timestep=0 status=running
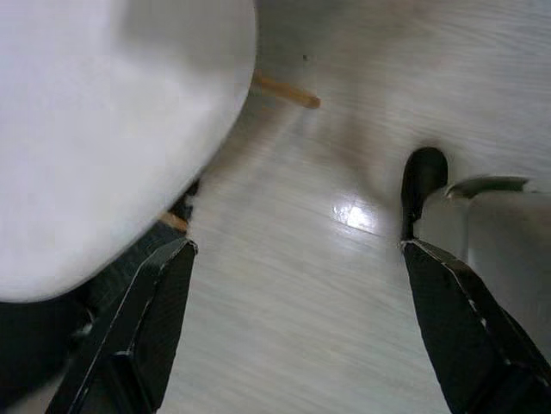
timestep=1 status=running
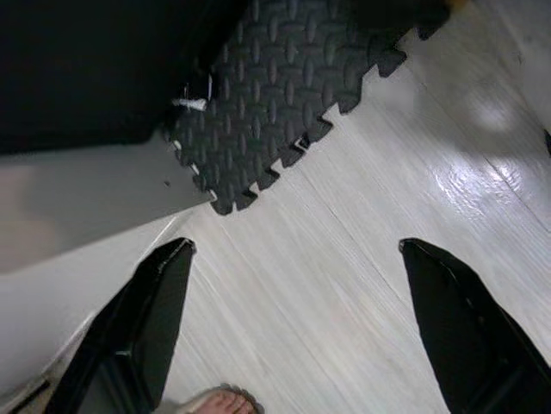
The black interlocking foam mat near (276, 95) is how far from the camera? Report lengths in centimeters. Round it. 50 centimetres
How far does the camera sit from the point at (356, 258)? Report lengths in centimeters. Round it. 54 centimetres
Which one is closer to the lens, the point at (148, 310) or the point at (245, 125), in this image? The point at (148, 310)
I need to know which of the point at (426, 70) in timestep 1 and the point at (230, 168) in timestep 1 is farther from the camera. The point at (230, 168) in timestep 1
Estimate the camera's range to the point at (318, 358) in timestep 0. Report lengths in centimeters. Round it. 71 centimetres
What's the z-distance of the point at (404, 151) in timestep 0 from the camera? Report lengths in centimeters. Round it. 63 centimetres
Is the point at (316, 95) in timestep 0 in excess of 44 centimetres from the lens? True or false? True
